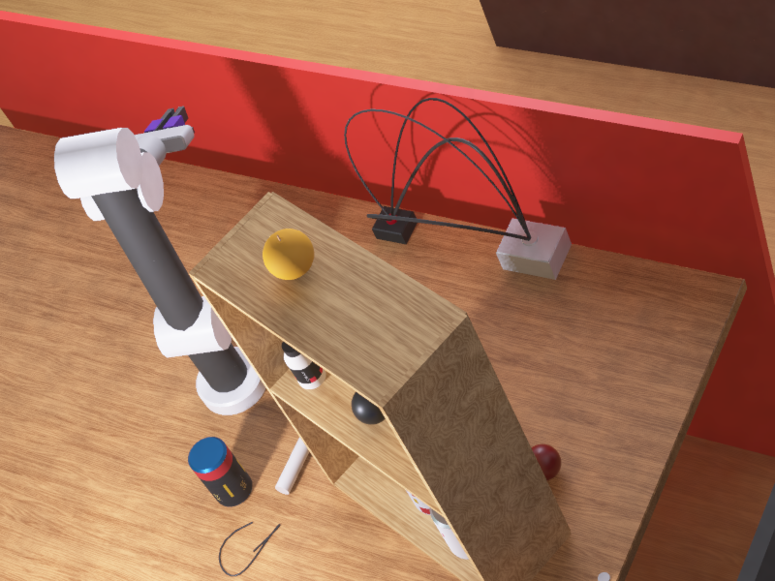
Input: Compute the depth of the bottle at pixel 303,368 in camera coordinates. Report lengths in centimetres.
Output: 248 cm.
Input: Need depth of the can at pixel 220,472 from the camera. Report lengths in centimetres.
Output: 273 cm.
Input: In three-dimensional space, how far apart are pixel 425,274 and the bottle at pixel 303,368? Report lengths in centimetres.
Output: 54 cm.
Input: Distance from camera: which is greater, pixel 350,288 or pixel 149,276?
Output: Pixel 149,276.
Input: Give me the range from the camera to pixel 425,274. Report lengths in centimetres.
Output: 297 cm.
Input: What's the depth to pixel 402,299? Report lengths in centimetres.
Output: 219 cm.
